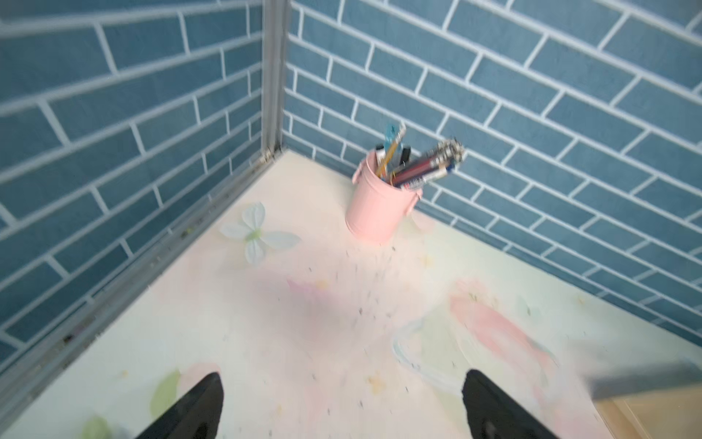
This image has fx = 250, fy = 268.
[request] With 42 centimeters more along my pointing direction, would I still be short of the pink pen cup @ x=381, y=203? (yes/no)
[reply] No
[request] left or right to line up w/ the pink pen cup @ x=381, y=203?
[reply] Right
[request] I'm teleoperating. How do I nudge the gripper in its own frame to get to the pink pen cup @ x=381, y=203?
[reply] Right: 5.5 centimeters / down: 3.5 centimeters / forward: 27.3 centimeters
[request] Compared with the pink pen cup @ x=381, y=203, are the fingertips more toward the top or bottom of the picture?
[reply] Bottom
